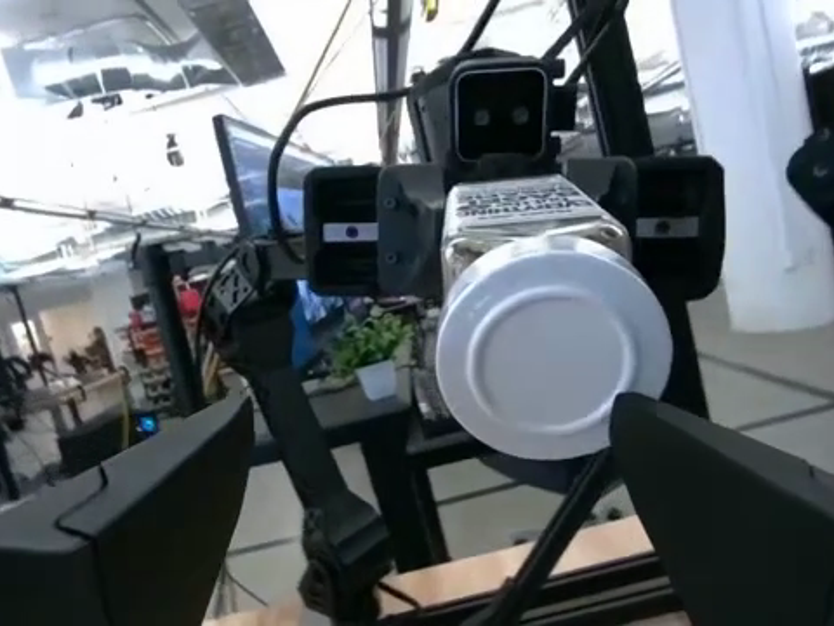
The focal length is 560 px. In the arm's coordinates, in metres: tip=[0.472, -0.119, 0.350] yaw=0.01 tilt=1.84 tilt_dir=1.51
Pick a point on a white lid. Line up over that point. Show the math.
White lid: at (553, 355)
Where the gripper would land: (435, 416)
Error right in the picture ≈ 0.024 m
Error up in the picture ≈ -0.005 m (measured in the arm's xy plane; from this camera angle, the point appears above the landing spot)
Picture right, in the arm's axes = (cos(yaw), sin(yaw)) = (cos(0.01), sin(0.01)) = (1.000, 0.010)
Picture up, in the arm's axes = (-sin(yaw), cos(yaw)) = (-0.010, 1.000)
Move = error right × picture right + error up × picture up = 0.024 × (1.000, 0.010) + (-0.005) × (-0.010, 1.000) = (0.024, -0.005) m
Goal = tip + move = (0.472, -0.119) + (0.024, -0.005) = (0.496, -0.124) m
Distance to move = √(0.024² + (-0.005)²) = 0.025 m
Lined up before the move (within 0.02 m)? 0.025 ≥ 0.02, so no
